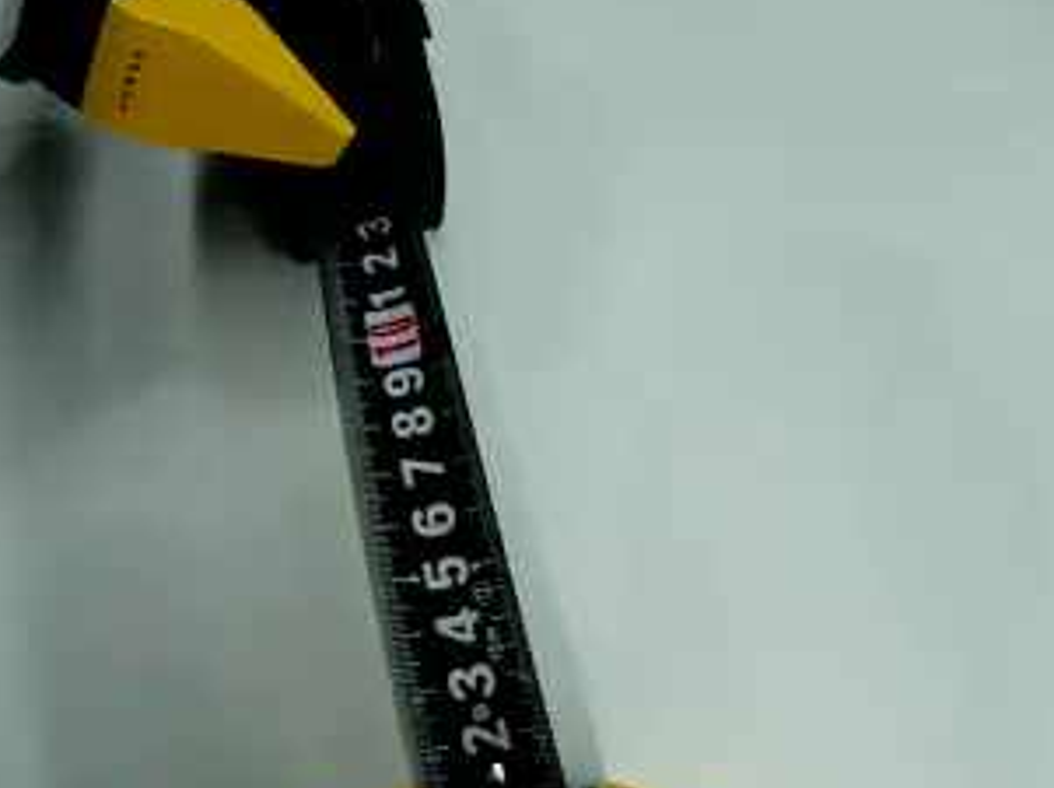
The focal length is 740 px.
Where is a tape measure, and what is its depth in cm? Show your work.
Location: (453, 625)
Edges: (371, 555), (497, 528)
Apparent span = sqrt((497 - 371)^2 + (555 - 528)^2) = 129 px
Actual span ≈ 2.2 cm
Distance = focal length * actual span / apparent span = 740 * 2.2 / 129 = 12.6 cm
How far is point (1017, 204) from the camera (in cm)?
15.9
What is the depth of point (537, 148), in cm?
17.3
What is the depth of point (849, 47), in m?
0.180
